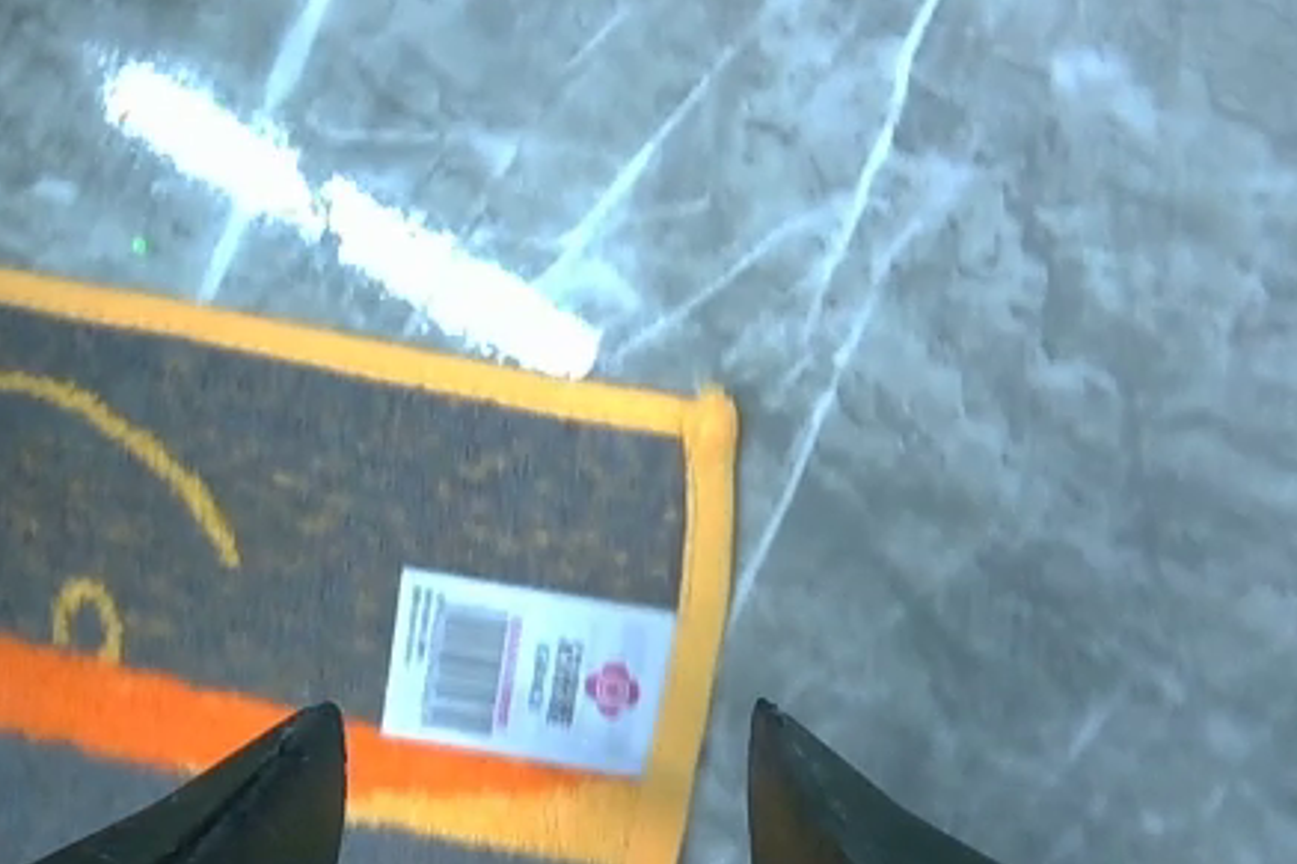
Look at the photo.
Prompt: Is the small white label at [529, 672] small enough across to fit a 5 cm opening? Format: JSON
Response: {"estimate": true}

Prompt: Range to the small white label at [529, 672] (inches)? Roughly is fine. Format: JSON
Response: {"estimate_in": 8}

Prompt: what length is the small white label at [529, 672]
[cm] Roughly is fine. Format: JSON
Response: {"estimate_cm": 5}

